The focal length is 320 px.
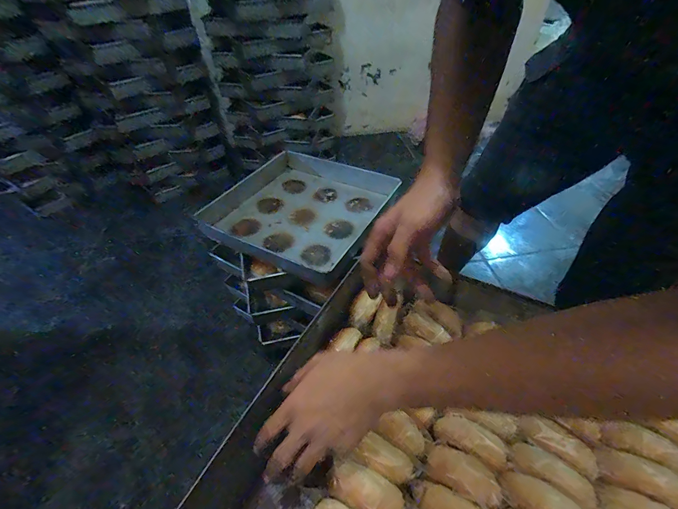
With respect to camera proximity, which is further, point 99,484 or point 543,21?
point 99,484

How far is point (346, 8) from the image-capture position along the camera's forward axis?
5.227 feet

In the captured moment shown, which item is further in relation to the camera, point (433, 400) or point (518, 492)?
point (433, 400)

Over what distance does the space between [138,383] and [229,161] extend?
0.948 m

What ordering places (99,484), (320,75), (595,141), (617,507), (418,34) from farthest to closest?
1. (418,34)
2. (320,75)
3. (99,484)
4. (595,141)
5. (617,507)

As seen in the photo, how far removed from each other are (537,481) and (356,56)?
6.334 ft

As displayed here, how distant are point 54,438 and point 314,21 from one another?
1627 millimetres

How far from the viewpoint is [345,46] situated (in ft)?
5.525

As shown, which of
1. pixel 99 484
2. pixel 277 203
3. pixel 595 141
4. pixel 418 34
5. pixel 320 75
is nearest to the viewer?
pixel 595 141

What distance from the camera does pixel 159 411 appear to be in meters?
0.787

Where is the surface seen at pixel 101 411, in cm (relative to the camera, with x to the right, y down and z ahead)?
(-52.7, 34.8, 71.4)

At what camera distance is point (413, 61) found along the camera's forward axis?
6.328 feet

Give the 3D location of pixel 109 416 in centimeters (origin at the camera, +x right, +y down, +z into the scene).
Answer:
(-51.6, 36.5, 72.2)

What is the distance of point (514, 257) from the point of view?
482 millimetres

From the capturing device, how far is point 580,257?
44.6 cm

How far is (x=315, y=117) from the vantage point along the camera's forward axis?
1559 mm

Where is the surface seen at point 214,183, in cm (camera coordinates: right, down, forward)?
(-58.2, -33.2, 149.5)

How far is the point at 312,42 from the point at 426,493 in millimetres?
1589

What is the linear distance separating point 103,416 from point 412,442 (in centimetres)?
70.3

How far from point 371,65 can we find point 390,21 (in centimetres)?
23.7

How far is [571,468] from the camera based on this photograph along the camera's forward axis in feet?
1.212

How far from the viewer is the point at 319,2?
1.378 m

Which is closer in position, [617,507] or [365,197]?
[617,507]
